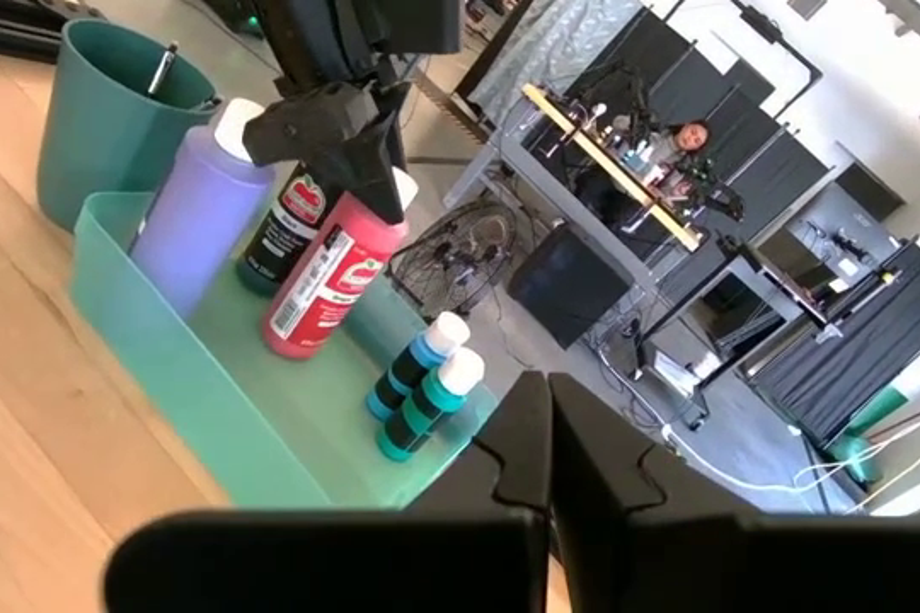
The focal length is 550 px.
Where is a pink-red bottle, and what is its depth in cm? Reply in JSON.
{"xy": [355, 244], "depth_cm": 36.4}
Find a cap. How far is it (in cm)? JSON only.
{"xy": [460, 372], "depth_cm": 38.0}
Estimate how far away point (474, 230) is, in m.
2.039
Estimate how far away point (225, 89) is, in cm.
253.2
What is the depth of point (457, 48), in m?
0.309
